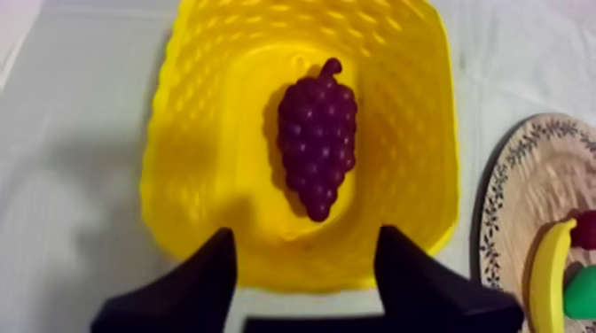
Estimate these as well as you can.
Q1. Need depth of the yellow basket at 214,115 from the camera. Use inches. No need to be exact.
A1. 12 inches.

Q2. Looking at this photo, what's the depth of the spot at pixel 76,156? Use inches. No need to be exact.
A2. 11 inches.

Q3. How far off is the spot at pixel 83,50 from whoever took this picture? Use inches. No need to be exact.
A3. 12 inches.

